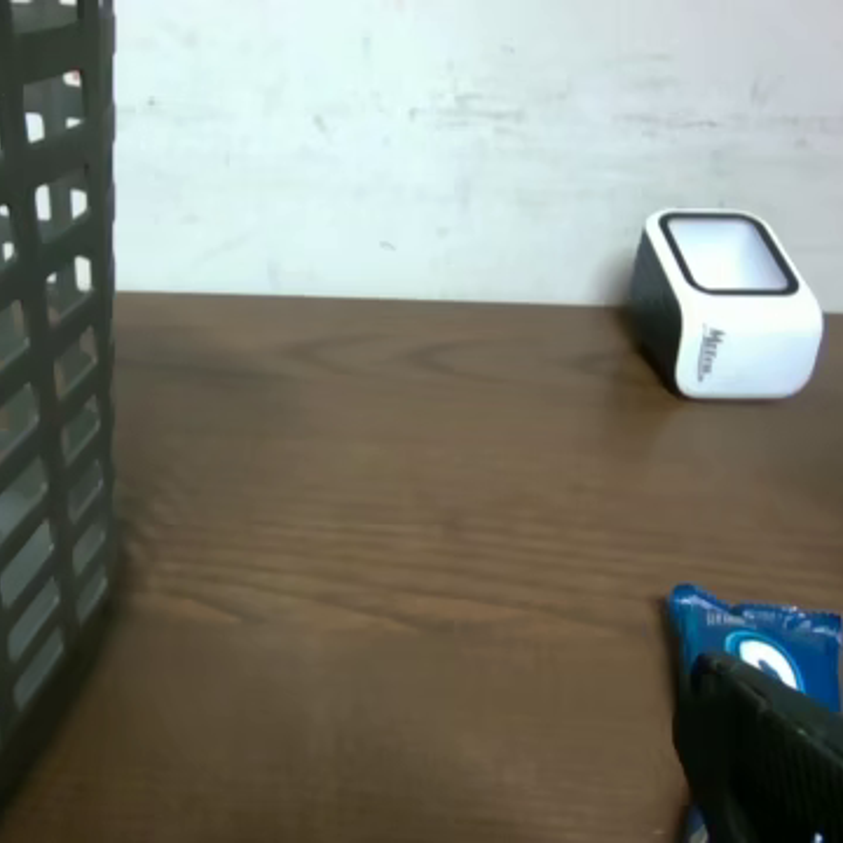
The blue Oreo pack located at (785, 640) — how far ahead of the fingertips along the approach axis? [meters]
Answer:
Approx. 0.148m.
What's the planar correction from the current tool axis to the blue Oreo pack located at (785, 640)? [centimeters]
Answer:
The gripper should go 17.9cm to the right and 12.6cm down.
